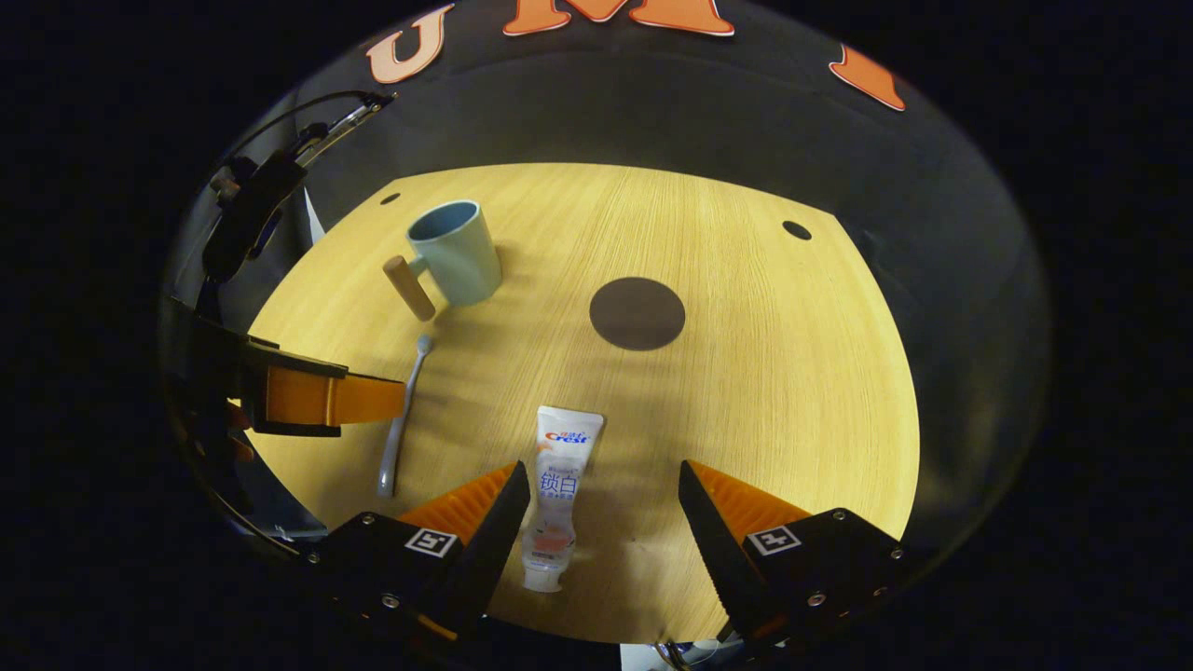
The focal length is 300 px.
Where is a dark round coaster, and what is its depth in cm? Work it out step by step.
Pixel: (636, 308)
Endpoints: (590, 314), (685, 314)
Apparent size = 685 - 590 = 95 px
Real size ≈ 9.1 cm
Depth = focal length × real size / apparent size = 300 × 9.1 / 95 = 28.7 cm
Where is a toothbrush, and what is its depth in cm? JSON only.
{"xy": [424, 338], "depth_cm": 25.9}
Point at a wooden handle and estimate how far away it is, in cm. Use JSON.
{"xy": [395, 267], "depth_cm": 18.7}
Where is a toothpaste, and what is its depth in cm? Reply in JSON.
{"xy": [569, 427], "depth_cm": 21.0}
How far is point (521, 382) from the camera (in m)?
0.242
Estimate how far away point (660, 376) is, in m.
0.244
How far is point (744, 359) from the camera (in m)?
0.253
